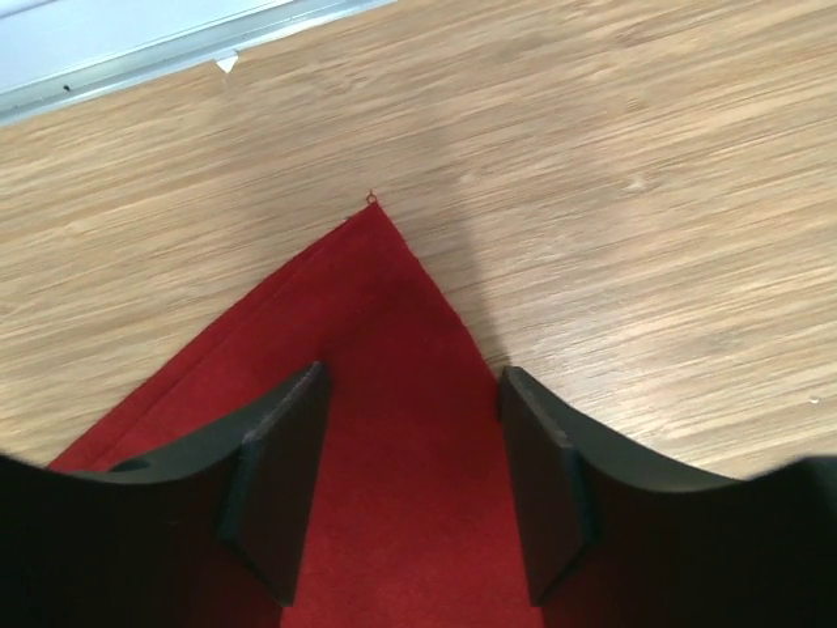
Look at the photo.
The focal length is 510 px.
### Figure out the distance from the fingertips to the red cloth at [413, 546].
2.1 in.

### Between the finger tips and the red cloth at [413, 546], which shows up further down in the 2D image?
The red cloth at [413, 546].

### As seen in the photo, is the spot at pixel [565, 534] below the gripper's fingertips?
Yes.

